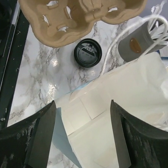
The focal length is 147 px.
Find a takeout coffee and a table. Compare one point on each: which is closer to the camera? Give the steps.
Takeout coffee: at (87, 53), depth ≈ 49.1 cm
Table: at (39, 82), depth ≈ 43.6 cm
Comparison: 43.6 < 49.1
Closer: table
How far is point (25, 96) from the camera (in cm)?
41.3
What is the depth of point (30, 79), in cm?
42.6
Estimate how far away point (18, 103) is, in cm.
40.2
